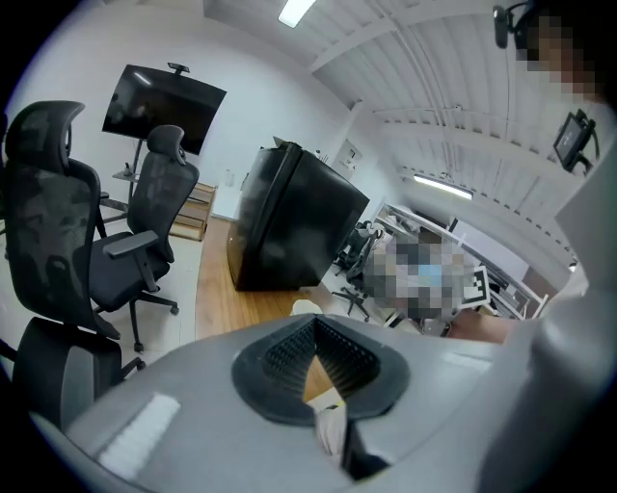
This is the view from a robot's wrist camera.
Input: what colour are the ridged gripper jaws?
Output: The ridged gripper jaws are black.
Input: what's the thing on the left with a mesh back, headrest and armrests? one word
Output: Chair
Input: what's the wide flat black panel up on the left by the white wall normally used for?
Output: showing video or presentations
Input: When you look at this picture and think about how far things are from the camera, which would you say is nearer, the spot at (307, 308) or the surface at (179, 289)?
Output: the spot at (307, 308)
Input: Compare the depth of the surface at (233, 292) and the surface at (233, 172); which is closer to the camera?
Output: the surface at (233, 292)
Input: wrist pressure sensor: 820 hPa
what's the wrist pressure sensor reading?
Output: The wrist pressure sensor reads 820 hPa.
